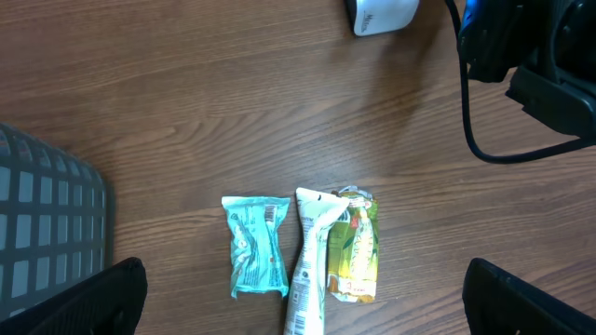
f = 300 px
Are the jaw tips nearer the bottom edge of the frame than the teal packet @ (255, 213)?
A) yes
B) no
A
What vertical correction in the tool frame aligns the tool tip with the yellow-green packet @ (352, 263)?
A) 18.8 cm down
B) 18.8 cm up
A
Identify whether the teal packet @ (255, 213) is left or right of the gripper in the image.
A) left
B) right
A
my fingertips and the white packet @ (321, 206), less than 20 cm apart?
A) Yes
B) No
B
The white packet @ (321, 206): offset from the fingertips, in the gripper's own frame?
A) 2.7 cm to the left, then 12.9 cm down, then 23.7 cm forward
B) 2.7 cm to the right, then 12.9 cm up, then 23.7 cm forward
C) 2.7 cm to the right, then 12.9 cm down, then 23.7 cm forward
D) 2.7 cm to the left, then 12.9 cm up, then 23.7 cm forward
C
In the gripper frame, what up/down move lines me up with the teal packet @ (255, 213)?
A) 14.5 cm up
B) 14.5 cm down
B
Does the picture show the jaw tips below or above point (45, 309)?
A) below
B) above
B
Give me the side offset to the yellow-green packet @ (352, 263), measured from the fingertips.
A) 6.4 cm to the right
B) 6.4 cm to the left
A
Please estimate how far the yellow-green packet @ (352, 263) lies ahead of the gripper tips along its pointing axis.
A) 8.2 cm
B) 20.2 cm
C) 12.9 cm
B
